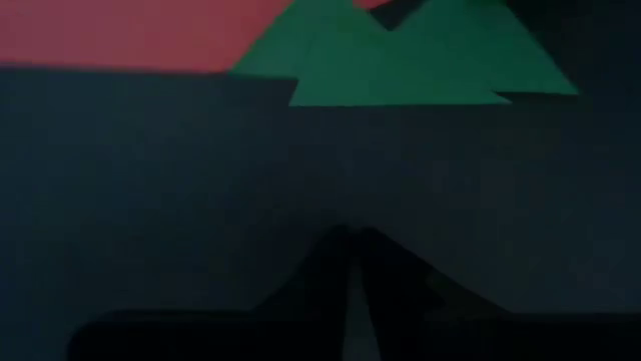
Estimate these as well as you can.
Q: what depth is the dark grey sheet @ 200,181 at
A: I'd estimate 10.8cm.
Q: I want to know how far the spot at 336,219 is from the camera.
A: Around 11.5cm.
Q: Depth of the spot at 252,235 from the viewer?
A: I'd say 10.9cm.
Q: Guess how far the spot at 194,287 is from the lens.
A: Roughly 10.6cm from the viewpoint.
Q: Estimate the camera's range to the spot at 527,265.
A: Roughly 12.5cm.
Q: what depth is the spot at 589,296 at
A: It's 12.9cm away.
